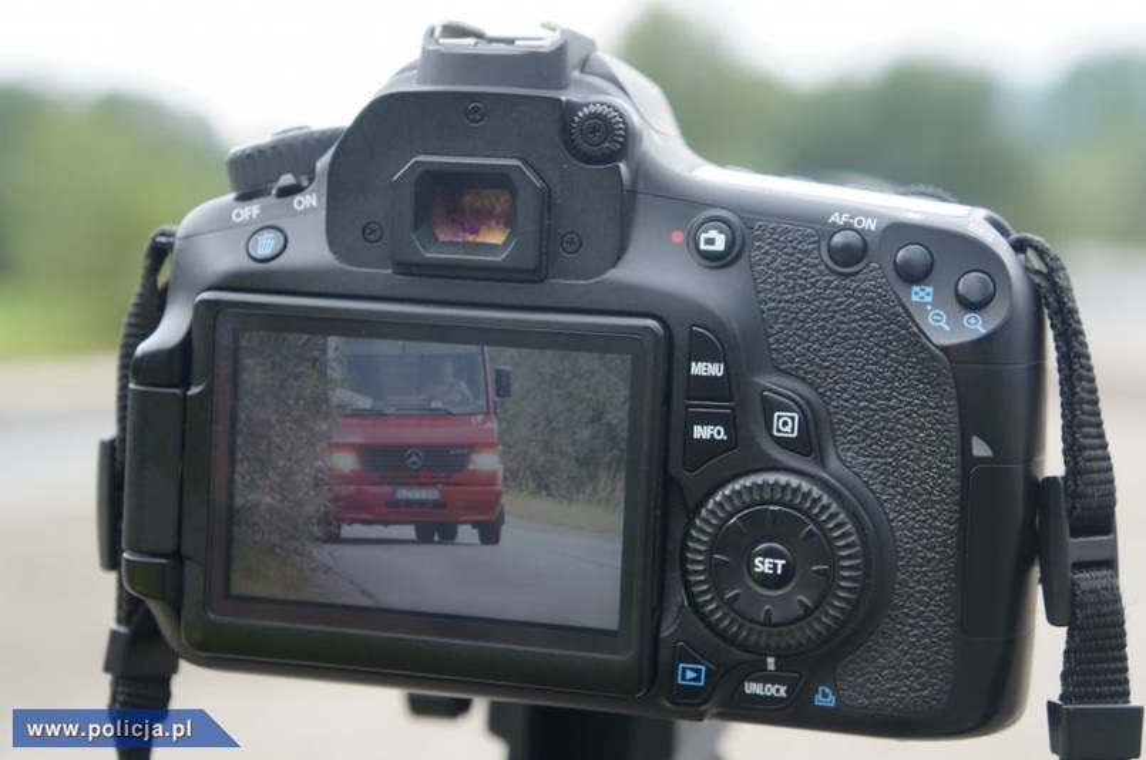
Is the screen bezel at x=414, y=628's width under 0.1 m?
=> yes
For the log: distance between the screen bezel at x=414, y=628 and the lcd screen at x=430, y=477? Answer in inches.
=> Roughly 1.0 in.
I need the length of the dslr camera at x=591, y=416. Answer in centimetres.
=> I'd say 14.1 cm.
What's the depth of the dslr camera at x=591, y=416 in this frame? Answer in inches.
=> It's roughly 14.2 in from the lens.
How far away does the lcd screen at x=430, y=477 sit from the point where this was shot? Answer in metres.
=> 0.364 m or so.
